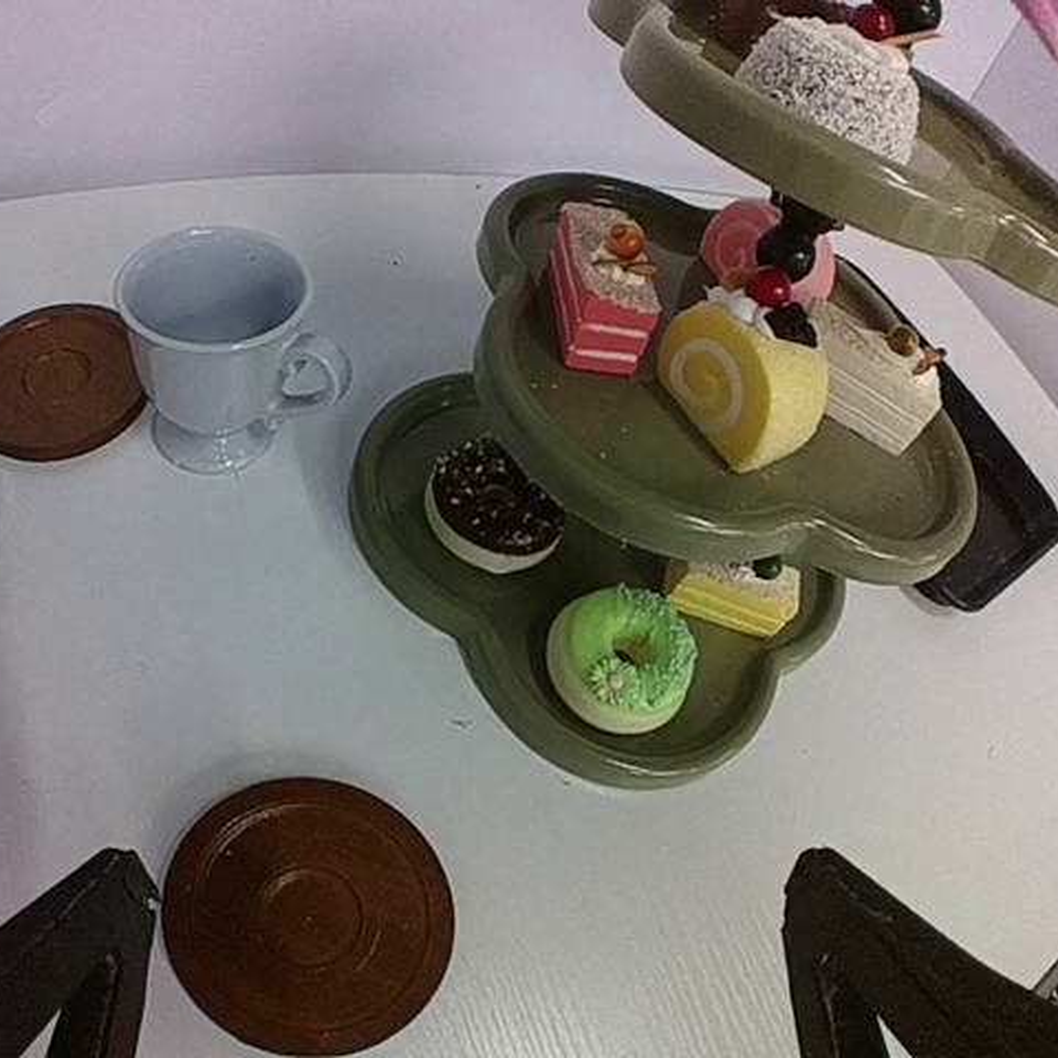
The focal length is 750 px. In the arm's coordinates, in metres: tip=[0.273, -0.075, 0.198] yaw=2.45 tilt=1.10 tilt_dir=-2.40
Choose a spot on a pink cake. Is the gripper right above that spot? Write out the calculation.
Pink cake: at (605, 292)
Where the gripper would land: (341, 961)
Offset right in the image ≈ 0.053 m
Offset up in the image ≈ 0.190 m
Image right, in the arm's axes = (cos(yaw), sin(yaw)) = (cos(2.45), sin(2.45)) = (-0.770, 0.638)
Image up, in the arm's axes = (-sin(yaw), cos(yaw)) = (-0.638, -0.770)
Move = offset right × image right + offset up × image up = 0.053 × (-0.770, 0.638) + 0.190 × (-0.638, -0.770) = (-0.162, -0.112) m
New position = tip + move = (0.273, -0.075) + (-0.162, -0.112) = (0.111, -0.187) m
Distance to move = √((-0.162)² + (-0.112)²) = 0.197 m
Lined up (within 0.02 m)? 0.197 ≥ 0.02, so no
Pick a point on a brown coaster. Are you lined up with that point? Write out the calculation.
Brown coaster: at (49, 386)
Where the gripper would land: (341, 961)
Offset right in the image ≈ -0.184 m
Offset up in the image ≈ 0.254 m
Image right, in the arm's axes = (cos(yaw), sin(yaw)) = (cos(2.45), sin(2.45)) = (-0.770, 0.638)
Image up, in the arm's axes = (-sin(yaw), cos(yaw)) = (-0.638, -0.770)
Move = offset right × image right + offset up × image up = -0.184 × (-0.770, 0.638) + 0.254 × (-0.638, -0.770) = (-0.020, -0.313) m
New position = tip + move = (0.273, -0.075) + (-0.020, -0.313) = (0.253, -0.388) m
Distance to move = √((-0.020)² + (-0.313)²) = 0.314 m
Lined up (within 0.02 m)? 0.314 ≥ 0.02, so no
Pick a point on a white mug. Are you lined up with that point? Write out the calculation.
White mug: at (212, 298)
Where the gripper would land: (341, 961)
Offset right in the image ≈ -0.095 m
Offset up in the image ≈ 0.270 m
Image right, in the arm's axes = (cos(yaw), sin(yaw)) = (cos(2.45), sin(2.45)) = (-0.770, 0.638)
Image up, in the arm's axes = (-sin(yaw), cos(yaw)) = (-0.638, -0.770)
Move = offset right × image right + offset up × image up = -0.095 × (-0.770, 0.638) + 0.270 × (-0.638, -0.770) = (-0.099, -0.269) m
New position = tip + move = (0.273, -0.075) + (-0.099, -0.269) = (0.174, -0.344) m
Distance to move = √((-0.099)² + (-0.269)²) = 0.287 m
Lined up (within 0.02 m)? 0.287 ≥ 0.02, so no
